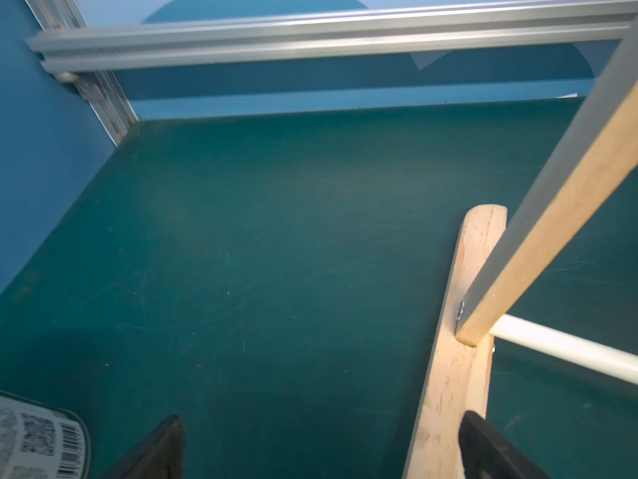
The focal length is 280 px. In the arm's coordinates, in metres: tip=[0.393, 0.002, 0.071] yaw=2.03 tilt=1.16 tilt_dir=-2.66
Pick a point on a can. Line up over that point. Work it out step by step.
Can: at (17, 438)
Spot straight below the gripper: (327, 444)
Error right in the image ≈ -0.131 m
Error up in the image ≈ -0.002 m
Image right, in the arm's axes = (cos(yaw), sin(yaw)) = (cos(2.03), sin(2.03)) = (-0.443, 0.896)
Image up, in the arm's axes = (-sin(yaw), cos(yaw)) = (-0.896, -0.443)
Move = error right × image right + error up × image up = -0.131 × (-0.443, 0.896) + (-0.002) × (-0.896, -0.443) = (0.060, -0.116) m
Goal = tip + move = (0.393, 0.002) + (0.060, -0.116) = (0.453, -0.114) m
Distance to move = √(0.060² + (-0.116)²) = 0.131 m
Already lined up (within 0.02 m)? 0.131 ≥ 0.02, so no
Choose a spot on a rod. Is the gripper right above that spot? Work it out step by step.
Rod: at (613, 365)
Spot straight below the gripper: (327, 444)
Error right in the image ≈ 0.141 m
Error up in the image ≈ 0.025 m
Image right, in the arm's axes = (cos(yaw), sin(yaw)) = (cos(2.03), sin(2.03)) = (-0.443, 0.896)
Image up, in the arm's axes = (-sin(yaw), cos(yaw)) = (-0.896, -0.443)
Move = error right × image right + error up × image up = 0.141 × (-0.443, 0.896) + 0.025 × (-0.896, -0.443) = (-0.085, 0.115) m
Goal = tip + move = (0.393, 0.002) + (-0.085, 0.115) = (0.308, 0.117) m
Distance to move = √((-0.085)² + 0.115²) = 0.143 m
Lined up (within 0.02 m)? 0.143 ≥ 0.02, so no
